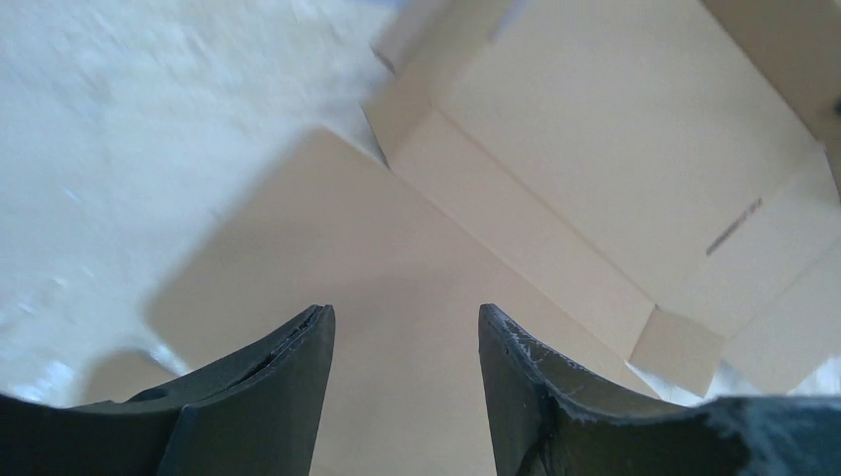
- Tell me the along-axis distance from the gripper's tips to the cardboard seen at [337, 238].
(1) 11.1 centimetres (2) 5.8 centimetres
- 1
- In this wrist-cam shot, is the cardboard seen at [337, 238] right of the fingers?
(1) Yes (2) No
- 2
